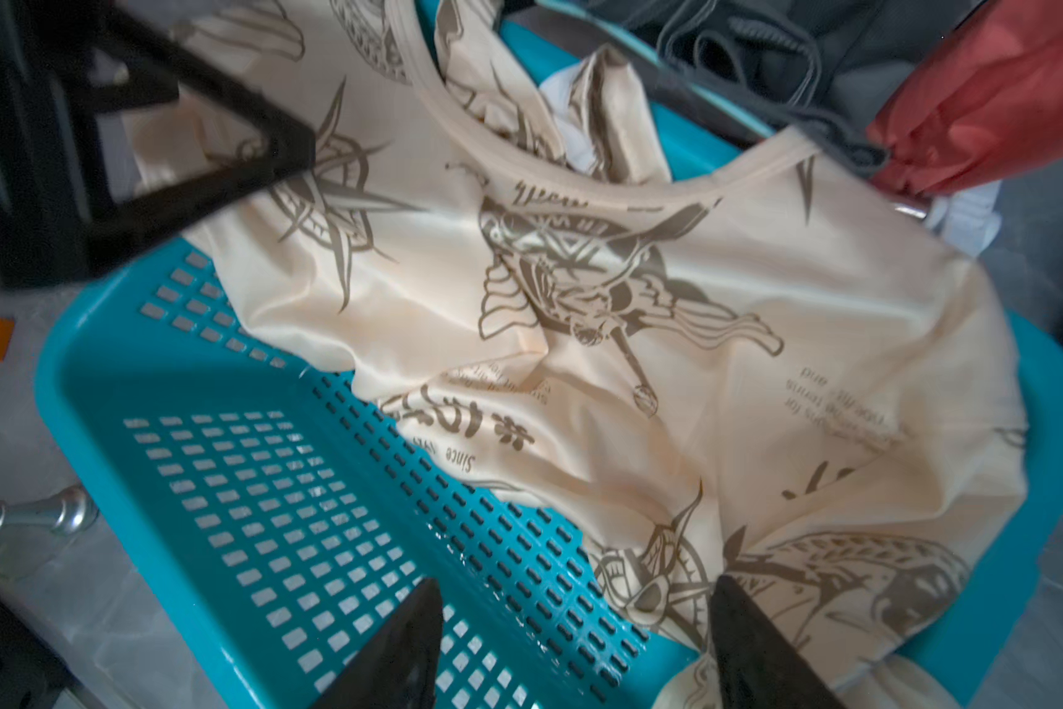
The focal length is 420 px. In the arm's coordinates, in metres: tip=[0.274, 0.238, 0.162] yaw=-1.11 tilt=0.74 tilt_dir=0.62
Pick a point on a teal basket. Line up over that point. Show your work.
Teal basket: pixel (83, 397)
Spot straight below the gripper: (607, 548)
Offset right in the picture ≈ -0.235 m
Offset up in the picture ≈ 0.058 m
Picture right, in the arm's axes = (cos(yaw), sin(yaw)) = (cos(-1.11), sin(-1.11)) = (0.445, -0.896)
Picture up, in the arm's axes = (-sin(yaw), cos(yaw)) = (0.896, 0.445)
Move = offset right · picture right + offset up · picture up = -0.235 · (0.445, -0.896) + 0.058 · (0.896, 0.445) = (-0.053, 0.236) m
New position = tip + move = (0.274, 0.238) + (-0.053, 0.236) = (0.221, 0.474) m
Distance to move = √((-0.053)² + 0.236²) = 0.242 m
Already lined up (within 0.02 m)? 0.242 ≥ 0.02, so no
